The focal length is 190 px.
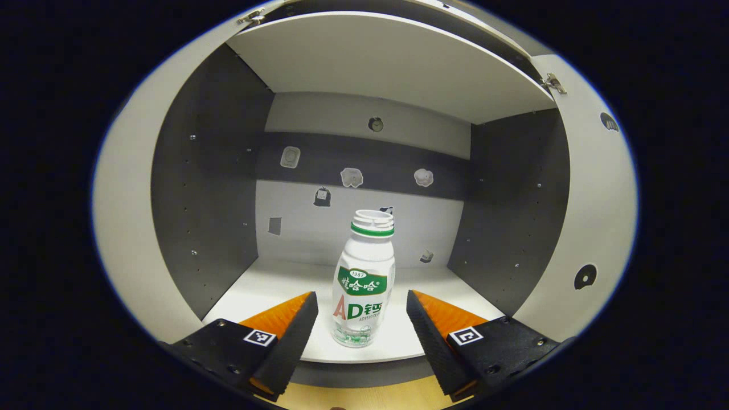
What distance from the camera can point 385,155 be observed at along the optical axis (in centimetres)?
35.6

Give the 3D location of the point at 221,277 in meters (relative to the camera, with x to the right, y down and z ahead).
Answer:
(-0.223, 0.124, 0.200)

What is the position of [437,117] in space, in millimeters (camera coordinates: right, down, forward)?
(172, -240, 352)

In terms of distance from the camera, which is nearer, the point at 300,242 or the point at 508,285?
the point at 508,285

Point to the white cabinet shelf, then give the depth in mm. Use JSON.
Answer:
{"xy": [274, 285], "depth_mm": 282}

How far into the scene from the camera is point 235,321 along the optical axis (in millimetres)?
159

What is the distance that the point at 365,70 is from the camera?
21.8 centimetres

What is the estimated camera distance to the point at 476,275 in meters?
0.32

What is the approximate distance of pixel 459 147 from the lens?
0.37 meters

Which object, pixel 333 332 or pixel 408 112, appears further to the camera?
pixel 408 112

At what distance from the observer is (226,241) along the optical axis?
0.758ft

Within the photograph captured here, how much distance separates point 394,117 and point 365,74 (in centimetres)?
13.4

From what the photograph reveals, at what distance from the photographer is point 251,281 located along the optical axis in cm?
27.1

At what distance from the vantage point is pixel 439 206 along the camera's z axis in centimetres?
39.3

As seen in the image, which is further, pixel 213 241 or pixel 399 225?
pixel 399 225

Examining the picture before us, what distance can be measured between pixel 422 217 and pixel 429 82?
0.32 metres

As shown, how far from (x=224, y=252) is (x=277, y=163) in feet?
0.72

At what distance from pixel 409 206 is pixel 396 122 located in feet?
0.69
